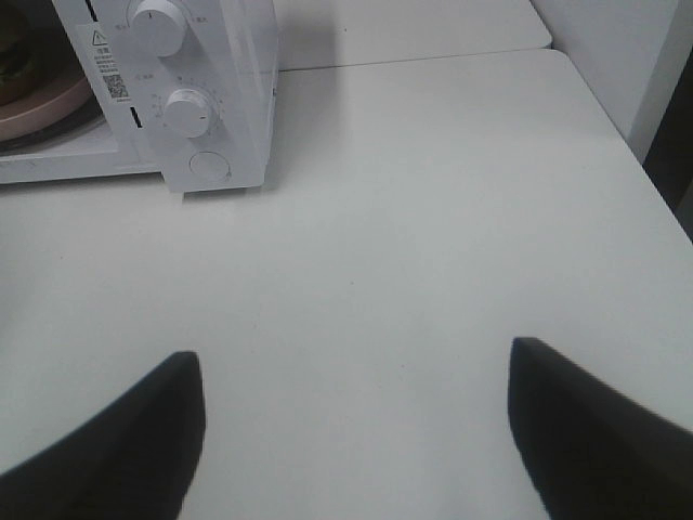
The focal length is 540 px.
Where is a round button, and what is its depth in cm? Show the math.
Position in the image: (208, 165)
Endpoints: (192, 158), (228, 173)
Apparent size = sqrt((228 - 192)**2 + (173 - 158)**2) = 39 px
Actual size ~ 3.4 cm
Distance = focal length * actual size / apparent size = 540 * 3.4 / 39 = 47.1 cm
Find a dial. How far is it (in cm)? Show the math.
Position in the image: (188, 108)
Endpoints: (178, 133), (200, 91)
Apparent size = sqrt((200 - 178)**2 + (133 - 91)**2) = 47 px
Actual size ~ 4.0 cm
Distance = focal length * actual size / apparent size = 540 * 4.0 / 47 = 46.0 cm
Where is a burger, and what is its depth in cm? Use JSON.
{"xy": [20, 76], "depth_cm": 55.2}
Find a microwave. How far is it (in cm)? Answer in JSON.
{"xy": [119, 87], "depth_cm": 43.7}
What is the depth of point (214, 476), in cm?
34.9
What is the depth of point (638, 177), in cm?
51.4
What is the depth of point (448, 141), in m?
0.57
